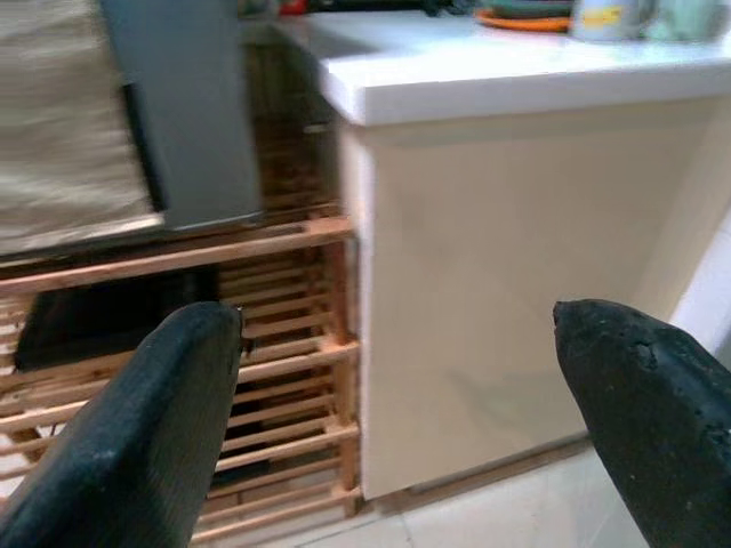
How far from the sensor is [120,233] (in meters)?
0.428

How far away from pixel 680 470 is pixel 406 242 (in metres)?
0.437

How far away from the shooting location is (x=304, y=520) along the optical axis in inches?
34.02

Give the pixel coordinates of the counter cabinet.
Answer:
[501,287]

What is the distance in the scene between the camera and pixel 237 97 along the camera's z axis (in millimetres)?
402

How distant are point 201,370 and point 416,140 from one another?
389mm

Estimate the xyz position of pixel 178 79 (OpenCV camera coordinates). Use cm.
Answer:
(-15.3, -15.5, 37.8)

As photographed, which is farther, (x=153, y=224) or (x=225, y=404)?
(x=153, y=224)

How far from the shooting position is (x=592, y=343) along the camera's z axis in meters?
0.085

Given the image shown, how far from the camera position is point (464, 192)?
475 mm

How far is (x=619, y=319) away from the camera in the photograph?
8.2cm

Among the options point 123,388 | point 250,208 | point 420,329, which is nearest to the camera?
point 123,388

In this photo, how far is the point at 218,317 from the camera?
8.7 centimetres

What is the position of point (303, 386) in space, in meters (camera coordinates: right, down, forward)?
(-0.102, 0.191, 0.750)

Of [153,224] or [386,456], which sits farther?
[386,456]

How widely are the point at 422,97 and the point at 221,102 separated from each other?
0.174m

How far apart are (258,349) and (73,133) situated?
34.5 centimetres

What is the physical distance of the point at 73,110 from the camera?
0.370 m
